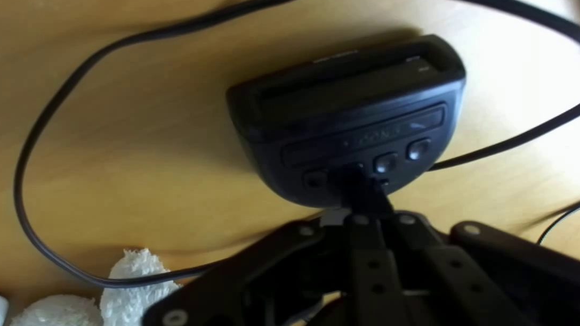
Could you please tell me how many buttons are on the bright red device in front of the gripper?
The device in front of the gripper is black rather than red, and three buttons can be seen on it.
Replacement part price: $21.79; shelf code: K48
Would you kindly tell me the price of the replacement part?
The replacement part costs $21.79.
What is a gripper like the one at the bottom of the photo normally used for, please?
Grasping and holding objects
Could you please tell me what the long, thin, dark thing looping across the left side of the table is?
A cord or cable
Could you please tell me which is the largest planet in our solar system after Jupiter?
Saturn
the surface at (266, 225) or the surface at (388, 207) nearer to camera
Return JSON.
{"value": "surface at (388, 207)"}
